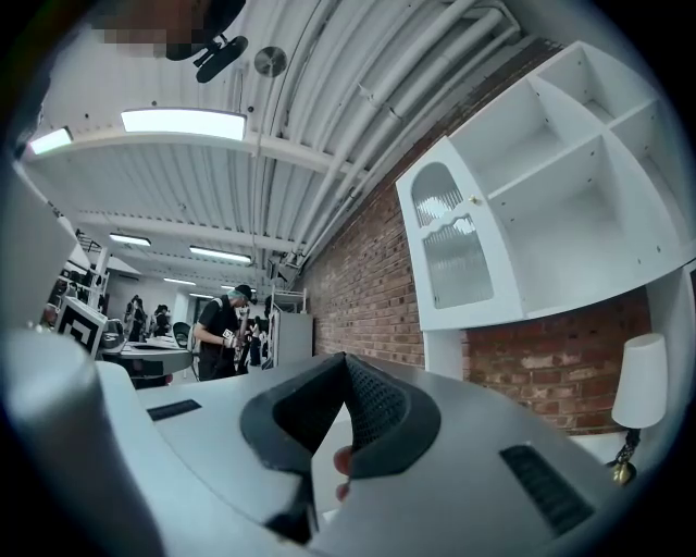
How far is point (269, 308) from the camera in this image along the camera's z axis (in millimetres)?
2919

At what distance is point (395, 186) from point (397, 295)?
2.849 ft

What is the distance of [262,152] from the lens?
119.9cm

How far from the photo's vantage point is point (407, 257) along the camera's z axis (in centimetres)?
101.9

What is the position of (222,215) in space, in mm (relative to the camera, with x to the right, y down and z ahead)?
(-2081, -970, 2297)

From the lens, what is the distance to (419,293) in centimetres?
52.3

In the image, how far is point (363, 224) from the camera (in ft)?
5.240

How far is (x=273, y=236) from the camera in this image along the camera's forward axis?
2961 millimetres

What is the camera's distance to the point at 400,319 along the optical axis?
3.249 ft

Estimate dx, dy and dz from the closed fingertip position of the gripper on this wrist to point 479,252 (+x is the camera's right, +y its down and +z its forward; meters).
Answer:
(0.355, -0.108, 0.256)

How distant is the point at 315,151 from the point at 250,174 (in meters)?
0.908

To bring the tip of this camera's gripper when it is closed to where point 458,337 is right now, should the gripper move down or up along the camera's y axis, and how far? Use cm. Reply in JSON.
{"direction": "down", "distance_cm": 21.1}

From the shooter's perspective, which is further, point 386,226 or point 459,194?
point 386,226

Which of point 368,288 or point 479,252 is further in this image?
point 368,288

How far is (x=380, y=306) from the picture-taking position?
1198mm

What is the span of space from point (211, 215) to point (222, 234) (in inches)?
14.92

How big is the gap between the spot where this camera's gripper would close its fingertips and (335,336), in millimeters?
1826

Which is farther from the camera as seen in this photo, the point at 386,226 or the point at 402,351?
the point at 386,226

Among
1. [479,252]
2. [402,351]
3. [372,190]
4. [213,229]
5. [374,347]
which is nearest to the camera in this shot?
[479,252]

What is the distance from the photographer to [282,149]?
1222 millimetres

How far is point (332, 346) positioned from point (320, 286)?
0.980 metres

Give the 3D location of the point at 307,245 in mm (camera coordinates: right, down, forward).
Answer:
(-619, -448, 2533)

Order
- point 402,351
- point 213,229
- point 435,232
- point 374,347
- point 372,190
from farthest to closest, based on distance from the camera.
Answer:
point 213,229, point 372,190, point 374,347, point 402,351, point 435,232

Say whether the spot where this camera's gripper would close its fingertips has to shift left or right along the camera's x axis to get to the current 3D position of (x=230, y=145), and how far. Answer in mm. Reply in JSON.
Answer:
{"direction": "left", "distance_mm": 1015}

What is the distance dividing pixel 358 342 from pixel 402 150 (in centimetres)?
165.7

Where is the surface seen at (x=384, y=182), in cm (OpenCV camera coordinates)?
(34.5, -83.4, 136.7)

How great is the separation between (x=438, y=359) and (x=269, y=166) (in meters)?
2.244
